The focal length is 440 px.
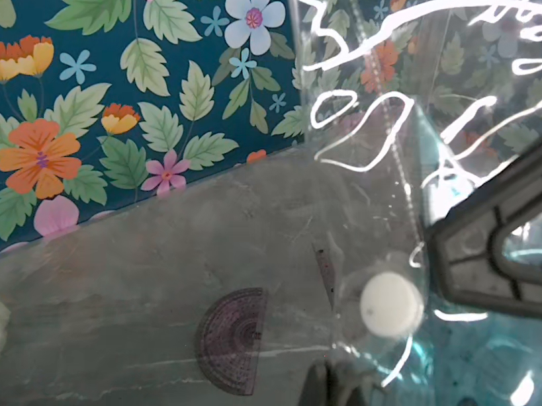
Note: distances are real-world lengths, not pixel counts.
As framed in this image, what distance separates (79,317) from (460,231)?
1.348ft

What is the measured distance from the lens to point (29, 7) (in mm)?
408

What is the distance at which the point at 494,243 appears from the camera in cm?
9.4

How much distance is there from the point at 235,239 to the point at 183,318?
10.2 centimetres

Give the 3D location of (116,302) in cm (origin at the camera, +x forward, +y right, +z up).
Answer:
(45.4, -13.7, -8.1)

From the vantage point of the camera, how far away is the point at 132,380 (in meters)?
0.40

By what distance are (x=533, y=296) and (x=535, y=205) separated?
19mm

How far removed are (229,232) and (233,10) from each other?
241mm

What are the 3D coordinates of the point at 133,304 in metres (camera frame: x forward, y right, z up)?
(0.452, -0.122, -0.083)

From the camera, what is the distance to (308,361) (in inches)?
16.04

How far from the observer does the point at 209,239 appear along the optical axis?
514 millimetres

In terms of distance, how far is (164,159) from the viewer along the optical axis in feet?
1.86

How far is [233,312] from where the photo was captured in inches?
17.55

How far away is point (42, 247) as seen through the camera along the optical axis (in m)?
0.50

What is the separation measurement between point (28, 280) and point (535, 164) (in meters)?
0.48

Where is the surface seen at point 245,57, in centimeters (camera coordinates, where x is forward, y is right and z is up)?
(55.3, -3.1, 17.4)

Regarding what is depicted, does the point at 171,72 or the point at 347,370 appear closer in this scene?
the point at 347,370

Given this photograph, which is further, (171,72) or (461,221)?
(171,72)

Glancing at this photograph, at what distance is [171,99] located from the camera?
528 millimetres

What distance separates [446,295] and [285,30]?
1.708 feet

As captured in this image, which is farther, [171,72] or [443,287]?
[171,72]
